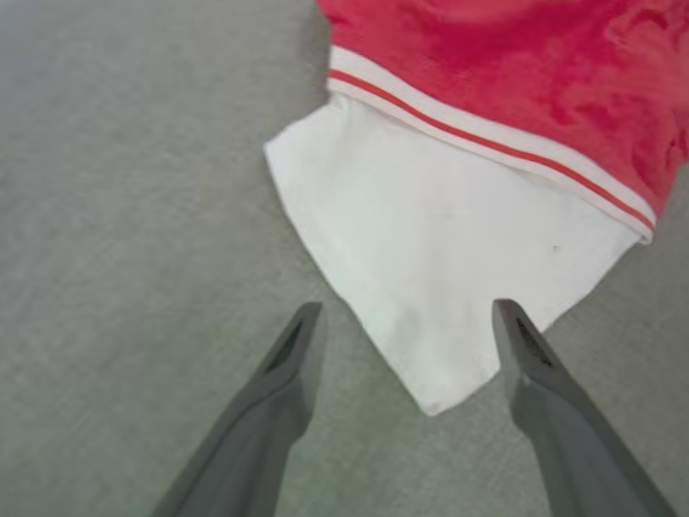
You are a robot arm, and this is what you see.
### Measure how far the point at column 177, row 394 and the point at column 450, row 323 are from each other.
(A) 11.3 cm (B) 45.9 cm (C) 22.8 cm (D) 92.5 cm
(A) 11.3 cm

### Estimate the distance between the camera and the point at column 52, row 377.
(A) 13.8 cm (B) 19.3 cm (C) 9.9 cm
(B) 19.3 cm

### What distance is the point at column 169, row 454 from the camera at?
(A) 17.2 cm (B) 26.6 cm
(A) 17.2 cm

### Distance of the point at column 450, row 323 from the lens?
(A) 11.3 cm (B) 26.3 cm (C) 17.2 cm (D) 7.4 cm
(C) 17.2 cm

### How far from the point at column 169, row 454 is the point at column 323, row 261?
(A) 15.9 cm (B) 5.5 cm (C) 9.3 cm
(C) 9.3 cm

